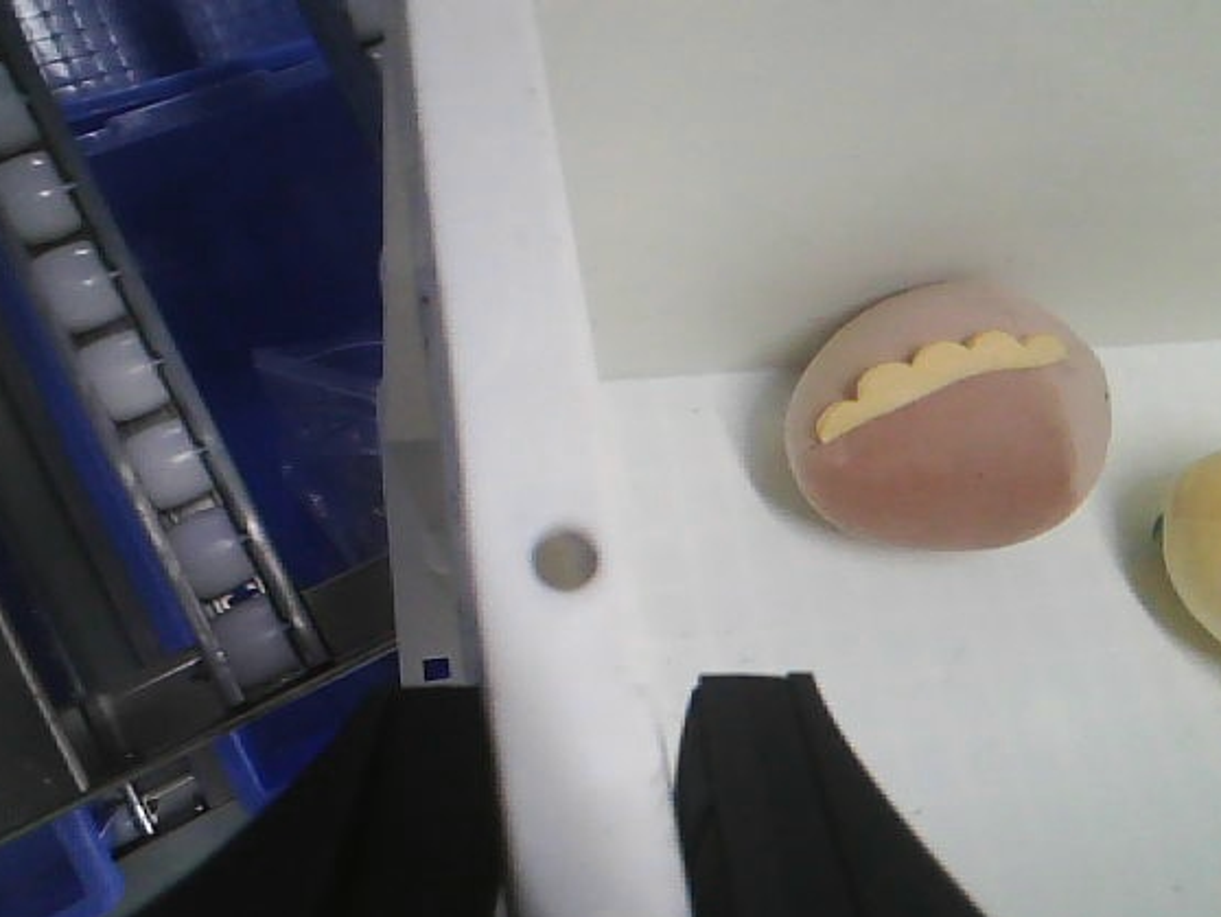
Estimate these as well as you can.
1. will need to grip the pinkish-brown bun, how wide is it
The span of the pinkish-brown bun from edge to edge is 90 mm.
